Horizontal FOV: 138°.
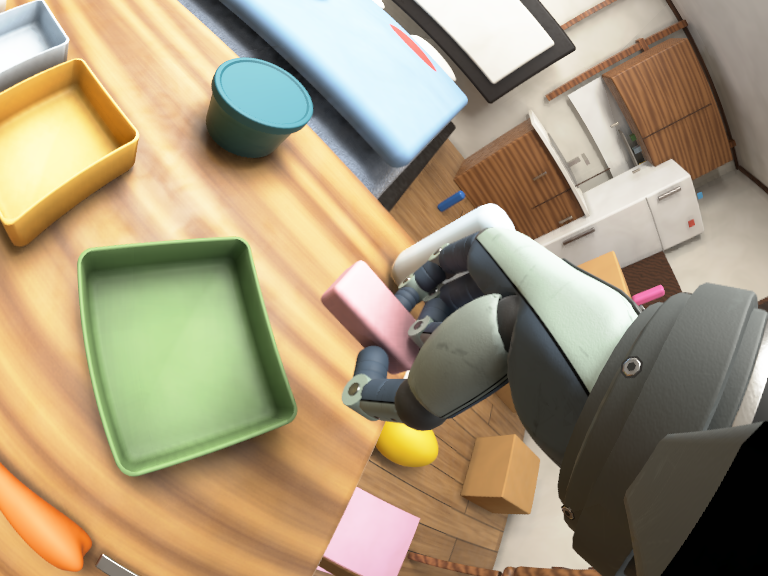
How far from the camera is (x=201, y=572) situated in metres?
0.124

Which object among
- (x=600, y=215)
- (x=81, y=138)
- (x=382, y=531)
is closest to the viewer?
(x=81, y=138)

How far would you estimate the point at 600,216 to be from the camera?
2.058 metres

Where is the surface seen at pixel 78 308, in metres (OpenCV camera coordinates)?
(-0.195, 0.013, 0.137)

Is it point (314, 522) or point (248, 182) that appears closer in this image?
point (314, 522)

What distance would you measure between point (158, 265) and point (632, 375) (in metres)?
0.245

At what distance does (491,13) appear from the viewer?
165.1 centimetres

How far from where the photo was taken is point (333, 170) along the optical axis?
1.142 feet

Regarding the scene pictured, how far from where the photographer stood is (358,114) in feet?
2.567

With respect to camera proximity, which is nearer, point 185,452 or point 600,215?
point 185,452

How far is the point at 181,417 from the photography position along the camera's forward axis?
0.536ft

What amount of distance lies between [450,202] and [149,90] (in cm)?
200.9

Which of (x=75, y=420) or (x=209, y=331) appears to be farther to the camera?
(x=209, y=331)

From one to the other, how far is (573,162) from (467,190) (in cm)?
104.4

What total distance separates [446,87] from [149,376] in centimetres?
172.5

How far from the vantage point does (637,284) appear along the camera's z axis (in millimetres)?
1959

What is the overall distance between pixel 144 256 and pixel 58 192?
7.9 cm

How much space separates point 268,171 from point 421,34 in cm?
298.8

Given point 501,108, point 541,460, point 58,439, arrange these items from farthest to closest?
point 501,108 → point 541,460 → point 58,439

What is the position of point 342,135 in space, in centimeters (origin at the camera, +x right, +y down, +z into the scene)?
(-12.7, -46.8, 89.9)

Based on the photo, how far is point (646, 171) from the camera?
1912 mm

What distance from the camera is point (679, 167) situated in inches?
62.93

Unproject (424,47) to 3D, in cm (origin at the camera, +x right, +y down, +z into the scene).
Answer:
(27.8, -165.2, 175.0)
